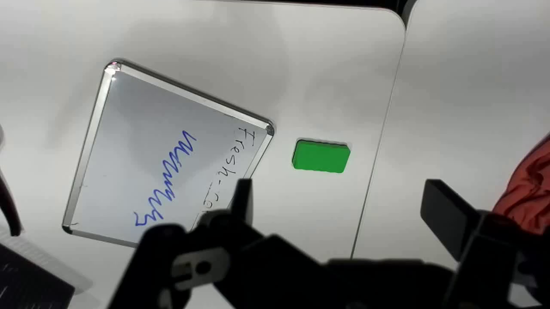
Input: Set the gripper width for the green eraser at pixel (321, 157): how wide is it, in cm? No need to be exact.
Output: The green eraser at pixel (321, 157): about 6 centimetres.
